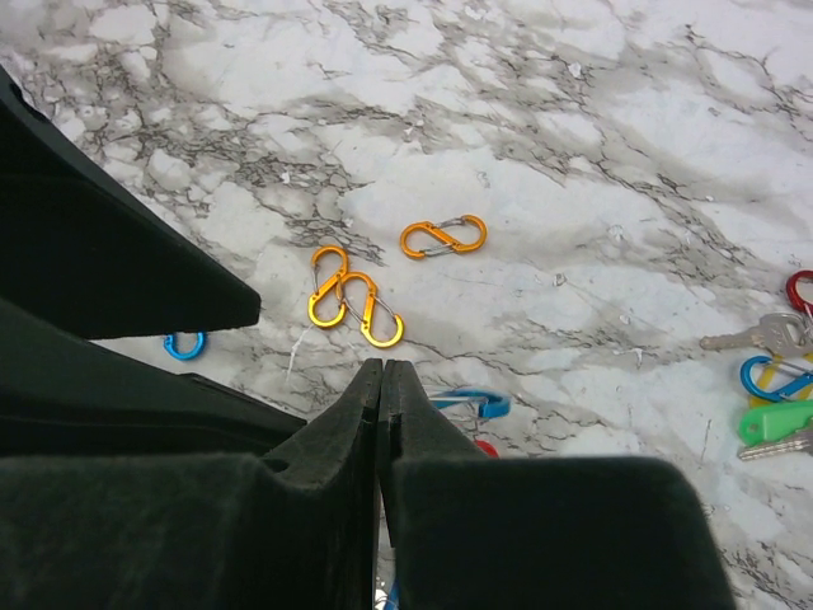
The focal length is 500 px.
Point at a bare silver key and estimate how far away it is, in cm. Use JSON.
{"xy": [766, 450], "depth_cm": 24.7}
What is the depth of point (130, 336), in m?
0.144
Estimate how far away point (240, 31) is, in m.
0.370
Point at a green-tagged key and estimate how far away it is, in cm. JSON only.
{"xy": [766, 425], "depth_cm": 24.6}
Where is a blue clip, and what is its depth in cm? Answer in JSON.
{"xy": [179, 356], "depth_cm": 29.0}
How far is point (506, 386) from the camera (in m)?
0.271
